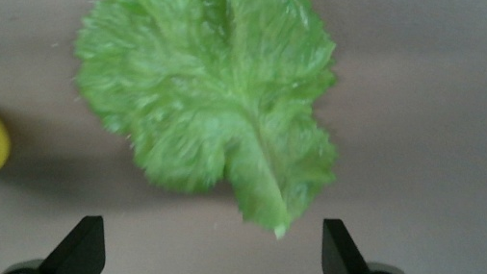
Relative to where the gripper currently aims, the lettuce at pixel (203, 54) lies 0.6 cm to the left and 7.6 cm up.
